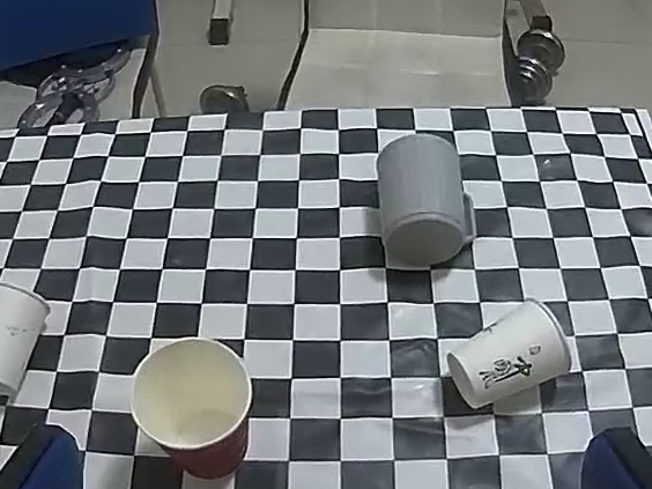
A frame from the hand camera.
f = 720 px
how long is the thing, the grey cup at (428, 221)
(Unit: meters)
Looks like 0.131 m.
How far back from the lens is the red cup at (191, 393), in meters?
I'd estimate 0.528 m.
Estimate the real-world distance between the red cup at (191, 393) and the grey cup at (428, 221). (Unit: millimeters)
It comes to 270 mm.
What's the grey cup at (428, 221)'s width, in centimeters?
Something like 8.3 cm.
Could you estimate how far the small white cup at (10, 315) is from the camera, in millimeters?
609 mm, roughly.
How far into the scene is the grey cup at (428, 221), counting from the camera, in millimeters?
656 mm.
